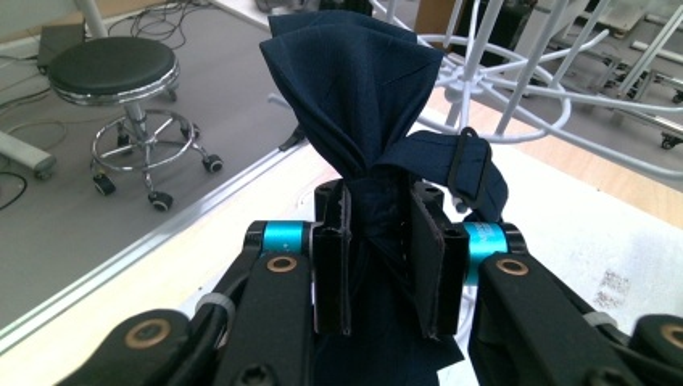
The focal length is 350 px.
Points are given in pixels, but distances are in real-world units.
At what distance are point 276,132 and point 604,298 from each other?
128.4 cm

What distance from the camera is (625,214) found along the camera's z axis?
405mm

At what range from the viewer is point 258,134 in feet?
4.711

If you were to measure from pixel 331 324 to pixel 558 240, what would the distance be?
14.79 inches

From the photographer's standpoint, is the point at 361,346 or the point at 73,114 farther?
the point at 73,114

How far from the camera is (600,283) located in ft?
1.114

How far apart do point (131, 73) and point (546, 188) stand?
0.985m

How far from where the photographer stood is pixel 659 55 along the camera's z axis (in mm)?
2239

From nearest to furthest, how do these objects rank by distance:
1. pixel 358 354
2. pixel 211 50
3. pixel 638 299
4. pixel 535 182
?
pixel 358 354
pixel 638 299
pixel 535 182
pixel 211 50

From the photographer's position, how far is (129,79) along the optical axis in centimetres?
88.6

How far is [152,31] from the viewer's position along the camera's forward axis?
6.450ft

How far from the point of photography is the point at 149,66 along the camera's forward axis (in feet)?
3.070

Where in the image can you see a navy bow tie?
(363, 103)

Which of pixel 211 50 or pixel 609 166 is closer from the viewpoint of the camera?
pixel 609 166

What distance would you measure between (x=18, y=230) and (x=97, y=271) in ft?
1.021

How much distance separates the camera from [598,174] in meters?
0.477

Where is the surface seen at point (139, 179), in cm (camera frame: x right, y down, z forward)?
(-70.1, -4.3, 121.1)

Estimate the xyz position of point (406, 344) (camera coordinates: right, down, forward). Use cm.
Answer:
(1.5, 3.6, 8.0)
